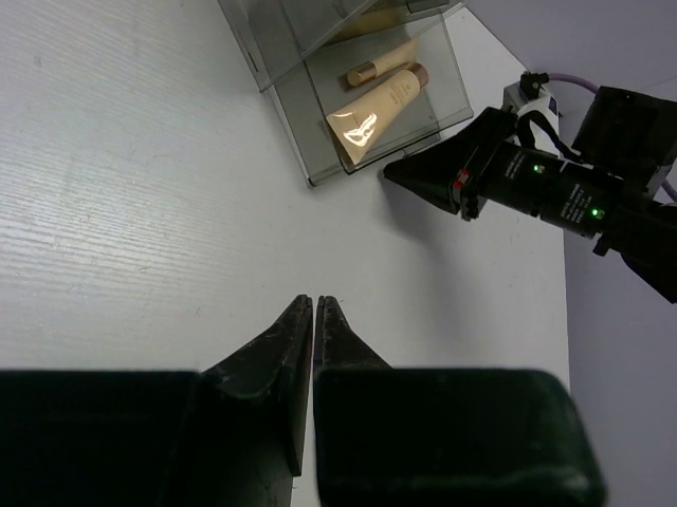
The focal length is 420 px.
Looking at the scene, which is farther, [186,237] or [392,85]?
[392,85]

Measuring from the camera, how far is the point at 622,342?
685mm

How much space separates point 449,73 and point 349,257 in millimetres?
304

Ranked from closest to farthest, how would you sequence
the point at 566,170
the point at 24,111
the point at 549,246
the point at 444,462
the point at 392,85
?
the point at 444,462 → the point at 24,111 → the point at 566,170 → the point at 392,85 → the point at 549,246

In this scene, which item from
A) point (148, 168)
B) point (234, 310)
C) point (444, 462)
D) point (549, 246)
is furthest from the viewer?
point (549, 246)

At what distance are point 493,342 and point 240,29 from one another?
0.470m

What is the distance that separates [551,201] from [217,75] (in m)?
0.299

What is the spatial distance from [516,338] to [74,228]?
21.95 inches

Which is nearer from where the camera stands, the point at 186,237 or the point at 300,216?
the point at 186,237

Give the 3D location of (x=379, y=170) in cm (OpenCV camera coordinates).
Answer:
(5.2, -9.4, 44.7)

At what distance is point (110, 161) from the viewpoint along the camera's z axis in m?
0.278

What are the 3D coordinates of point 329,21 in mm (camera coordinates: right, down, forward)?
(-1, -156, 273)

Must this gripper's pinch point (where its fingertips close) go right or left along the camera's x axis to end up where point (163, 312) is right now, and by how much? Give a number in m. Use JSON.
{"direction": "left", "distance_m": 0.111}

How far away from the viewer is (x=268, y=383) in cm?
7.0

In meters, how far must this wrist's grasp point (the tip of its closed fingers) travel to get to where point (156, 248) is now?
0.185

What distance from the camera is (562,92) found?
30.62 inches

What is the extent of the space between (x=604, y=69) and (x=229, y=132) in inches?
27.68

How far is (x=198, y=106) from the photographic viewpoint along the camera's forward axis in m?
0.323

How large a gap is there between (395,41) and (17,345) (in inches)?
18.54

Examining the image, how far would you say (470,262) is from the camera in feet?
1.761

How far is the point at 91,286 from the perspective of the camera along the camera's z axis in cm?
26.3

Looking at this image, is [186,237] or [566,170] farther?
[566,170]

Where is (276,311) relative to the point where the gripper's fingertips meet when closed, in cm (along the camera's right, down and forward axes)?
(-4.0, 2.8, 19.8)

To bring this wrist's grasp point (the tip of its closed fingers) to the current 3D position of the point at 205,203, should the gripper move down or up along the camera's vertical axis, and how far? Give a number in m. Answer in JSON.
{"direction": "up", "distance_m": 0.058}

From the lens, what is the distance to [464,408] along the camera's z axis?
0.032 meters

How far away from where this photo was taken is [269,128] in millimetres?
362

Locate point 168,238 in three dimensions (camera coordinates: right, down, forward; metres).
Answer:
(-0.116, -0.014, 0.298)
